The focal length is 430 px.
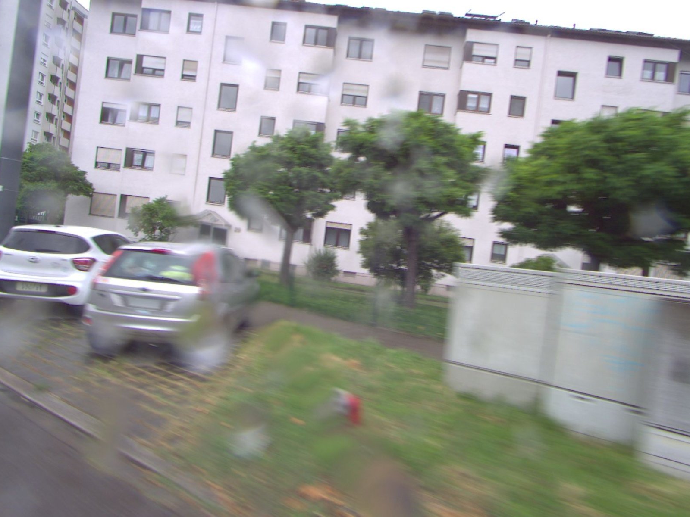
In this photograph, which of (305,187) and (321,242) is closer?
(305,187)

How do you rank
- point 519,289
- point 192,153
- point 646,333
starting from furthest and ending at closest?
point 192,153, point 519,289, point 646,333

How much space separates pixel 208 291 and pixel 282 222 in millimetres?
9271

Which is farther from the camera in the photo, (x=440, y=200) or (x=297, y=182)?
(x=297, y=182)

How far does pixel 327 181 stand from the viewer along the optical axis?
13266mm

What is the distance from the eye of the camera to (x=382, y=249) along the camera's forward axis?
13522 millimetres

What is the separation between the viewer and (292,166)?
13.0 m

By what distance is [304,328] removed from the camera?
7.77 m

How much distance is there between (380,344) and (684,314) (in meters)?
4.07

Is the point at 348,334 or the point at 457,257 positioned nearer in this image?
the point at 348,334

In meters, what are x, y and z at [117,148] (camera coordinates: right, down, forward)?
(-14.29, -6.64, 27.25)

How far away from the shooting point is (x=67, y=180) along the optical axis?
2477 centimetres

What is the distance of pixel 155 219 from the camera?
73.6 ft

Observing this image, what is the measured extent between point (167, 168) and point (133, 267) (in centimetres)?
2293

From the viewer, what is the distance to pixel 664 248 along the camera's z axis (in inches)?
310

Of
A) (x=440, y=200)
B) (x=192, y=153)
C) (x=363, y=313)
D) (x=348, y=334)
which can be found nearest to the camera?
(x=348, y=334)

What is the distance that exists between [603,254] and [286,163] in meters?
8.59

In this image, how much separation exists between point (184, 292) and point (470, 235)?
21.5 m

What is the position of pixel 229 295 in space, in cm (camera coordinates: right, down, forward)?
(-164, 50, 608)

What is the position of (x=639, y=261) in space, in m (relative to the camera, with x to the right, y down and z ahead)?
(5.70, 0.06, 8.10)

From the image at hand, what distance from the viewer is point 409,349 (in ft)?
24.7

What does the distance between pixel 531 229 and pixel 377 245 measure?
5.08 meters

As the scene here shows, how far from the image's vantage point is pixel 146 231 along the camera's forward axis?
22422mm
